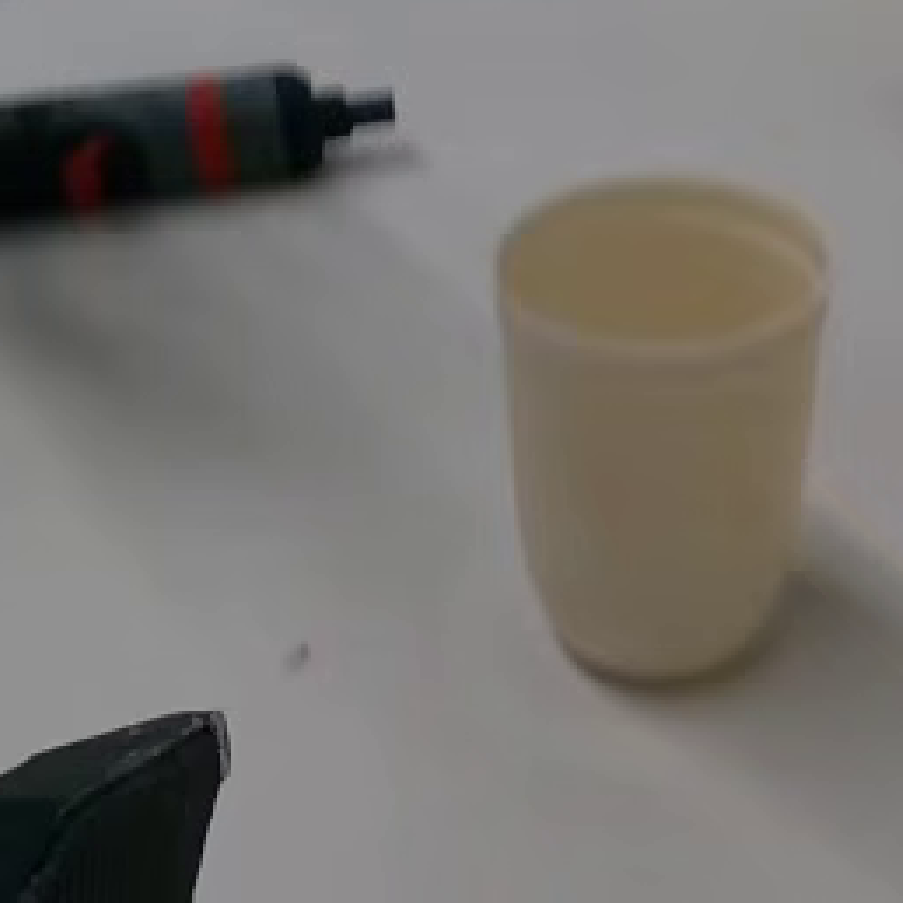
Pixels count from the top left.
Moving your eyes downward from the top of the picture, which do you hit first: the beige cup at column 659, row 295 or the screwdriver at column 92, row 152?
the screwdriver
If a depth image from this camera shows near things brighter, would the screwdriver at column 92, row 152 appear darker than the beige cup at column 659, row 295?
yes
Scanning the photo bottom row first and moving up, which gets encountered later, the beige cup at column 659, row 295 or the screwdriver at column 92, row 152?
the screwdriver
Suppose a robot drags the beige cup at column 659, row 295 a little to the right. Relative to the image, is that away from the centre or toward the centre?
away from the centre
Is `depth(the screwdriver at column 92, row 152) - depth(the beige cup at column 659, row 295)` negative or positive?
positive
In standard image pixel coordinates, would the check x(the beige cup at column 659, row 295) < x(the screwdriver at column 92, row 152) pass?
no
